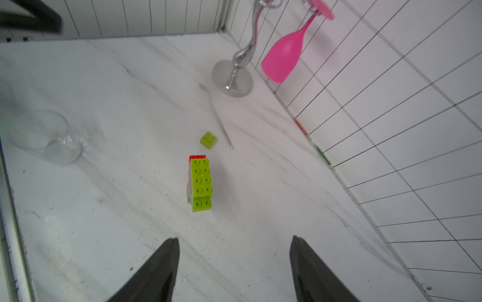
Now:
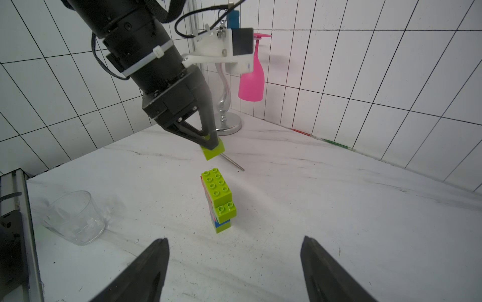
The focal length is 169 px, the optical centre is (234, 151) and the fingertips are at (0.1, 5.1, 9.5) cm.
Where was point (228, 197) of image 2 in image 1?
[208, 198]
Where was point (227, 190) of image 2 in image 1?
[209, 191]
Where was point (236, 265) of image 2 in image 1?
[194, 237]
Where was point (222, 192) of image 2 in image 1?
[204, 192]
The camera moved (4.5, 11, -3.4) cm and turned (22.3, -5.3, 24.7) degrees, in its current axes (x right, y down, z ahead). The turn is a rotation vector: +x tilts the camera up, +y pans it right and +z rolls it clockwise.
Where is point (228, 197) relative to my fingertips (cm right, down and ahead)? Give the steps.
In image 1: (208, 198)
Lens distortion: small
With the camera's turn undone = (208, 198) rotated by (-22.3, 5.3, -24.7) degrees = (263, 285)
Parallax in y = 285 - 197 = 88 px
Pixels from centre = 285 - 151 = 134 px
Depth = (focal length * move down - pixels from centre * move ahead) / parallax = (169 * 11 - 134 * (-3.4)) / 88 = (1859 - (-455.6)) / 88 = 2314.6 / 88 = 26.3 cm
Right of the camera: about -1.0 cm
Down from the camera: about 6.8 cm
From the fingertips = (right, down, depth) - fingertips = (-1.0, 6.8, 26.3) - (0.1, 5.1, 9.5) = (-1.1, 1.7, 16.8) cm
Is that point where the fingertips would close? no
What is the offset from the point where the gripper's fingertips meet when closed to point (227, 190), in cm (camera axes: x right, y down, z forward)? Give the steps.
In image 1: (209, 191)
Lens distortion: small
With the camera's turn undone = (209, 191) rotated by (-22.3, 5.3, -24.7) degrees = (260, 275)
Parallax in y = 275 - 190 = 85 px
Pixels from centre = 275 - 151 = 124 px
Depth = (focal length * move down - pixels from centre * move ahead) / parallax = (169 * 11 - 124 * (-3.4)) / 85 = (1859 - (-421.6)) / 85 = 2280.6 / 85 = 26.8 cm
Right of the camera: about -1.1 cm
Down from the camera: about 5.9 cm
From the fingertips = (right, down, depth) - fingertips = (-1.1, 5.9, 26.8) - (0.1, 5.1, 9.5) = (-1.2, 0.8, 17.3) cm
Is that point where the fingertips would close? no
